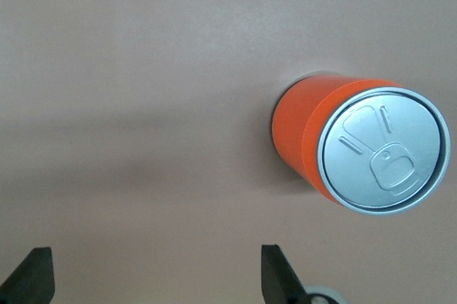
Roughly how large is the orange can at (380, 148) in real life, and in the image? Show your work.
Physical size ~ 25.1 cm
Opposite edges: (277, 104), (444, 176)
Size in pixels = sqrt((444 - 277)**2 + (176 - 104)**2) = 182 px
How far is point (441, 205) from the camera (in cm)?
65.7
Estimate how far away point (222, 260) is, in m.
0.681
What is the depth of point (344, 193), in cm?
44.8
